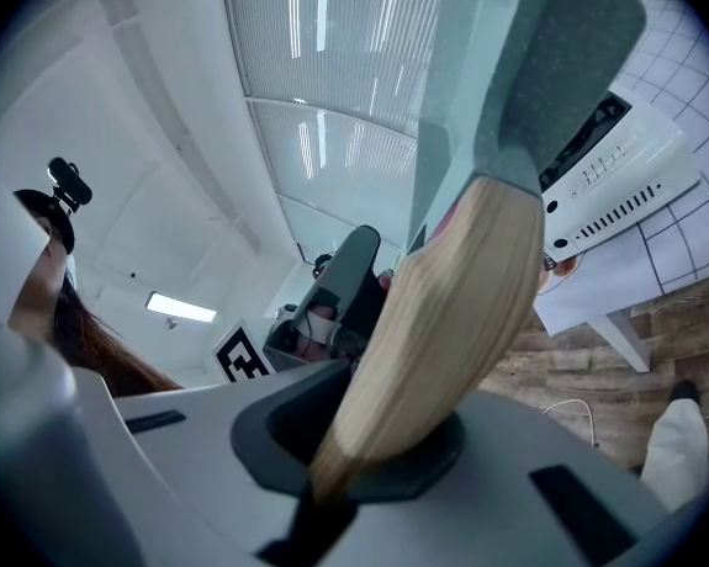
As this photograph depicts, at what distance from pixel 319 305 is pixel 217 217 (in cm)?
312.9

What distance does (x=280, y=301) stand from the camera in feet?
12.185

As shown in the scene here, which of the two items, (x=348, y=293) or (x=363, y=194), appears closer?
(x=348, y=293)

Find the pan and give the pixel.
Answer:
(520, 73)

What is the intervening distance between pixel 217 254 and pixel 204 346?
1899mm

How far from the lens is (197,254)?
2279mm

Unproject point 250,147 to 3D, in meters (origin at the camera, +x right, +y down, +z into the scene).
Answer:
(-0.945, -1.215, 1.316)

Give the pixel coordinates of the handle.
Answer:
[446,319]

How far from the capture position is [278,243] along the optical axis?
333.5 cm

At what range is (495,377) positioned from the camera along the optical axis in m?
0.968

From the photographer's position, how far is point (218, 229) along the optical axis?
2.453 meters

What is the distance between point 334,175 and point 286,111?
1.917ft

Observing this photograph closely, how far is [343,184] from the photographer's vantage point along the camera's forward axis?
1.375 m

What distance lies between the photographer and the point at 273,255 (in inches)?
148.16

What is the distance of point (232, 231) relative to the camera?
108.22 inches

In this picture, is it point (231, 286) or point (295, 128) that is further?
point (231, 286)

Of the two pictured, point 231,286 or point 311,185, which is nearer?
point 311,185

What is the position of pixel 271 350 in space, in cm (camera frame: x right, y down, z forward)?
(-5.9, 4.9, 12.5)

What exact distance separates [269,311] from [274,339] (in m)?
3.928
